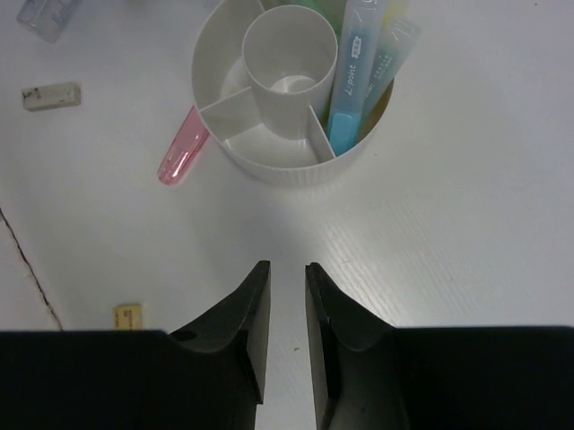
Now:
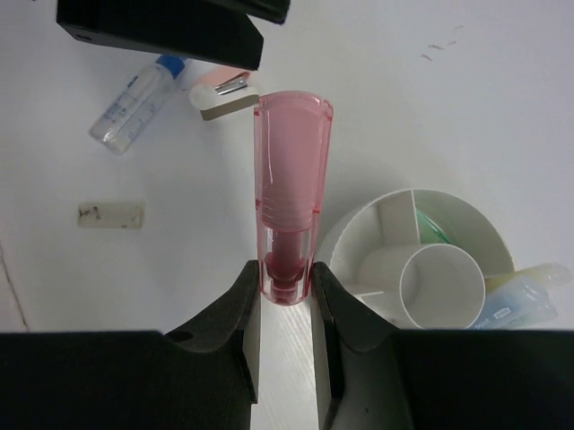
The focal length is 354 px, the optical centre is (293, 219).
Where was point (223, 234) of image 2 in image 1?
[152, 96]
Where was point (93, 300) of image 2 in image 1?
[46, 172]
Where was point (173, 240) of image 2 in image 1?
[108, 109]
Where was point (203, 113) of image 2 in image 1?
out of view
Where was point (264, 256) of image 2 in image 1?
moved
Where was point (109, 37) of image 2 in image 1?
moved
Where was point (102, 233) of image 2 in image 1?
[47, 113]
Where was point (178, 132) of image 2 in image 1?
[101, 13]
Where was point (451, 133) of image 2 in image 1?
out of view
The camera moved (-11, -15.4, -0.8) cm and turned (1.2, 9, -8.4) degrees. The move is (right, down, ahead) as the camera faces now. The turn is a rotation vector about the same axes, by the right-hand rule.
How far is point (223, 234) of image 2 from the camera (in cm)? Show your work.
In image 1: (152, 96)
Lens distortion: small
Corrected for the turn = (152, 96) rotated by (-1.2, -9, 8.4) degrees = (105, 71)
Parallax in y = 71 − 234 = -163 px
Pixels from centre = 71 − 219 = -148 px
Depth = (focal length × move down − pixels from centre × move ahead) / parallax = (354 × (-15.4) − (-148) × (-0.8)) / (-163) = (-5451.6 − 118.4) / (-163) = -5570 / (-163) = 34.2 cm
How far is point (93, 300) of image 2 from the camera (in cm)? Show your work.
In image 1: (46, 172)
Lens distortion: small
Corrected for the turn = (46, 172) rotated by (-1.2, -9, 8.4) degrees = (-35, 129)
Parallax in y = 129 − 300 = -171 px
Pixels from centre = 129 − 219 = -90 px
Depth = (focal length × move down − pixels from centre × move ahead) / parallax = (354 × (-15.4) − (-90) × (-0.8)) / (-171) = (-5451.6 − 72) / (-171) = -5523.6 / (-171) = 32.3 cm
